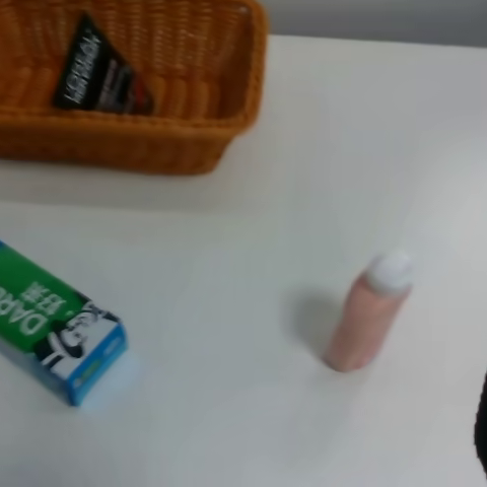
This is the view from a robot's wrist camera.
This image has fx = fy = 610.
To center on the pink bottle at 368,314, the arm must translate right.
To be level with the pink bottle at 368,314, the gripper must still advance 24.9 centimeters.
